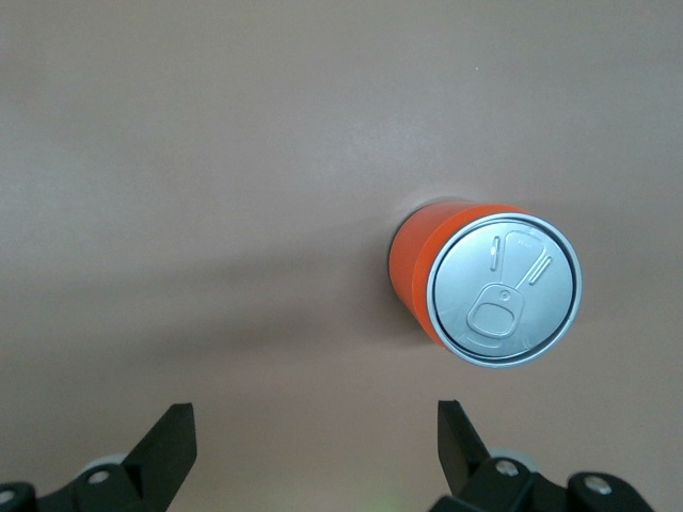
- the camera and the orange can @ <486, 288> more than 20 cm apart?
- Yes
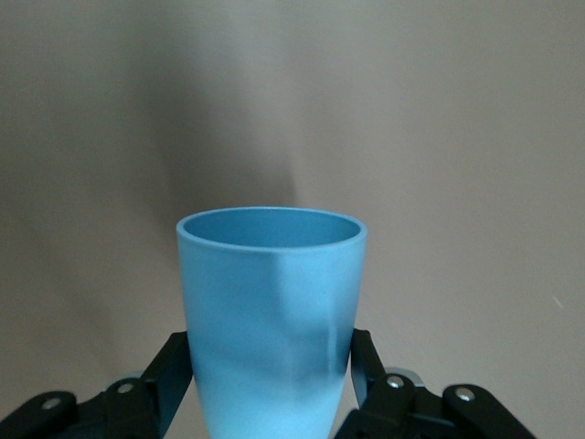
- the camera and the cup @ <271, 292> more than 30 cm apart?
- No
